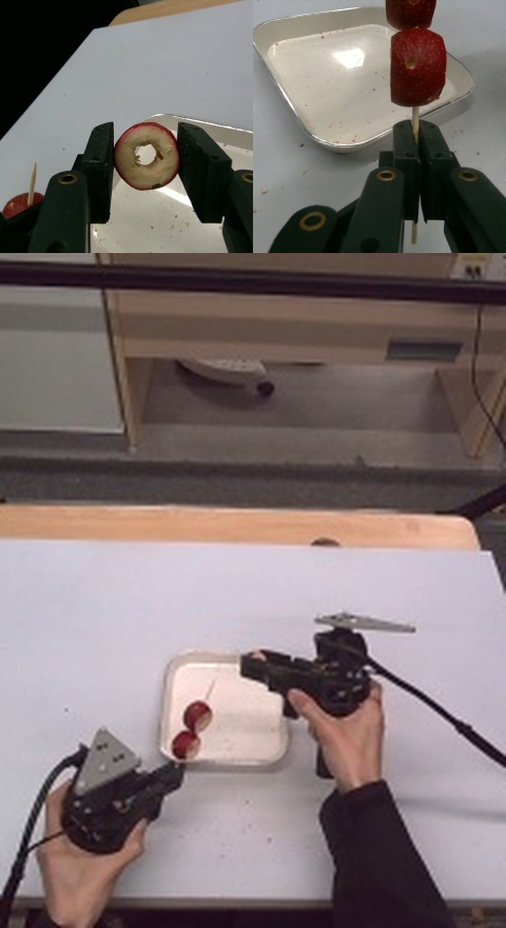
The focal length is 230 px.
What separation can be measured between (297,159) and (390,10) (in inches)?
4.02

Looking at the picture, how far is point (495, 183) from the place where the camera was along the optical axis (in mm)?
154

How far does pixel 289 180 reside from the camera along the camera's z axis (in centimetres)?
13.6

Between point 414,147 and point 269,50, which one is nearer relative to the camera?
point 414,147

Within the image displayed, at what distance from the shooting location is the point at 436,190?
0.244 ft

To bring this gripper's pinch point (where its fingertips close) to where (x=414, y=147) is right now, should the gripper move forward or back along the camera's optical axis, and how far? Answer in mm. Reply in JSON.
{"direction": "back", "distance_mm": 30}

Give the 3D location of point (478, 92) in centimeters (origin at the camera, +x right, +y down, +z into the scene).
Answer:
(9.5, -3.3, 21.6)

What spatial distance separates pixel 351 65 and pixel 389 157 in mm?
137

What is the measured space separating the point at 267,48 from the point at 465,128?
0.18 metres

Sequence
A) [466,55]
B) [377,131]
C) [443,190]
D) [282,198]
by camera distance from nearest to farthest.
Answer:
[443,190]
[282,198]
[377,131]
[466,55]

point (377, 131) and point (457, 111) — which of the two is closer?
point (377, 131)

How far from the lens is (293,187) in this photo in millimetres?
133

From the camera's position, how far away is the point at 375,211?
0.185 feet

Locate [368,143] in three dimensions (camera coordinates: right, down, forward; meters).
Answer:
(-0.006, 0.010, 0.139)

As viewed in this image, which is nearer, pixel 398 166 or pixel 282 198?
pixel 398 166

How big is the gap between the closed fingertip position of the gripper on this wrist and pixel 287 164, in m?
0.08

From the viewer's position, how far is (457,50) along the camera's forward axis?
0.26 meters

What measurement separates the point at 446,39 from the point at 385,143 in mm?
176

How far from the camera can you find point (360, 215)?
0.181 feet

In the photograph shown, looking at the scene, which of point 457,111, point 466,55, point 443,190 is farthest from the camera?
point 466,55

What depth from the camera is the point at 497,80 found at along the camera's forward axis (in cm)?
23.2

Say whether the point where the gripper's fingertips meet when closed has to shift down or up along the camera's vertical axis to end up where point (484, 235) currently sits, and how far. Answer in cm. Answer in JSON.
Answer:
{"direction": "down", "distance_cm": 1.6}

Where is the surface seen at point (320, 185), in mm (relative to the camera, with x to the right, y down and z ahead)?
(-35, 35, 136)

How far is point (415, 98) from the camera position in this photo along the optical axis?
84mm

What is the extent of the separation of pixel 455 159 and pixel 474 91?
159 mm

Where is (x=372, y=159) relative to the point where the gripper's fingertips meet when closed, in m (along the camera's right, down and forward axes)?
(-0.019, 0.014, 0.039)

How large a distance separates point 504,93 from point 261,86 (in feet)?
0.72
